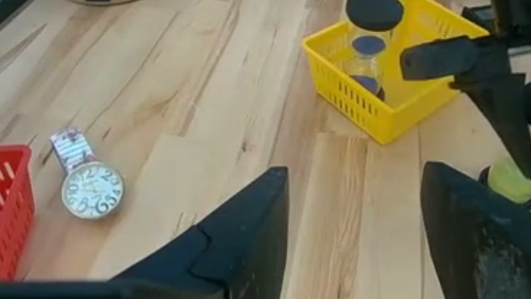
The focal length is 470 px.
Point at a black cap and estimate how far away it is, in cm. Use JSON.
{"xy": [374, 7], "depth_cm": 37.0}
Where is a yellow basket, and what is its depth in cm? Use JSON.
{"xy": [432, 23], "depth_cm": 46.8}
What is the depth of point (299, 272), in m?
0.32
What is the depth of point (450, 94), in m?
0.43
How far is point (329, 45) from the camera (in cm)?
42.0
